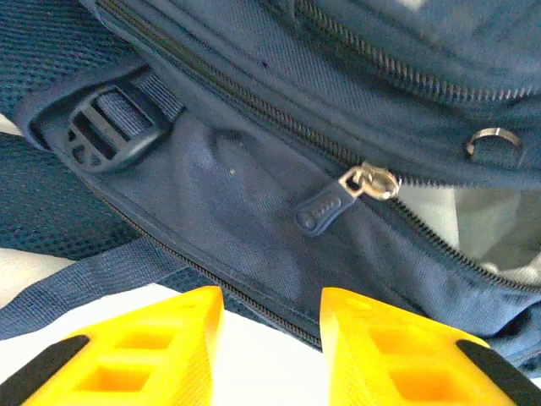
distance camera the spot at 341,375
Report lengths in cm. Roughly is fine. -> The camera is 7 cm from the spot at 341,375.
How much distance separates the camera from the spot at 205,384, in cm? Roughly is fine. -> About 8 cm.
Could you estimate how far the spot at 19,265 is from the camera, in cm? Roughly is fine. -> Close to 16 cm.
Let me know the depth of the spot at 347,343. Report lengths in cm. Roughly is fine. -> 7 cm or so.
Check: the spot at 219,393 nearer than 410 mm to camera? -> Yes.
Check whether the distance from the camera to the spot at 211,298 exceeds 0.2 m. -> No.
